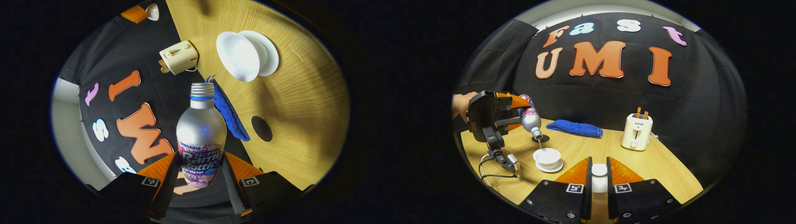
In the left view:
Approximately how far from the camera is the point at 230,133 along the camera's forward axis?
0.53 m

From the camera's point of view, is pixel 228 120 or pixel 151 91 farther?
pixel 151 91

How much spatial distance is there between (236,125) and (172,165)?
1.192ft

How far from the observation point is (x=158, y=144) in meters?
0.51

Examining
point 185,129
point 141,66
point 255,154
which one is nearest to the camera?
point 185,129

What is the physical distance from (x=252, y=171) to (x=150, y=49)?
72.0 cm

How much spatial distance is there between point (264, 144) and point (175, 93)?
1.720 ft

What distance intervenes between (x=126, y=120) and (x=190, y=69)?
1.860 ft

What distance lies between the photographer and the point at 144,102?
546mm

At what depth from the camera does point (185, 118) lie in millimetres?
104

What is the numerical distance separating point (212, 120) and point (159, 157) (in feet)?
1.81

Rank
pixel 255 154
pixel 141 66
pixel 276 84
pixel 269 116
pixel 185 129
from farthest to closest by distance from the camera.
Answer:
pixel 141 66
pixel 255 154
pixel 269 116
pixel 276 84
pixel 185 129

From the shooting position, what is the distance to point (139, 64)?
0.47m

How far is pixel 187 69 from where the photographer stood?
0.52 m

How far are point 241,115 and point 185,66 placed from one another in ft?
1.26

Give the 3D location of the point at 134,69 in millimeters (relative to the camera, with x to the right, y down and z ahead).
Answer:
(-422, -326, 487)

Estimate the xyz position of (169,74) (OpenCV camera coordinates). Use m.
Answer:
(-0.177, -0.276, 0.547)

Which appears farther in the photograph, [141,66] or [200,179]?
[141,66]

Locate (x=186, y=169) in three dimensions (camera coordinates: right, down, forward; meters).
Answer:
(-0.016, 0.086, 0.113)

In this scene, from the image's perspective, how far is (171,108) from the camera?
1.775ft

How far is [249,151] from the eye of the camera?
1.533 feet

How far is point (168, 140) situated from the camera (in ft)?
1.67

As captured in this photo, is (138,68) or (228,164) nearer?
(228,164)
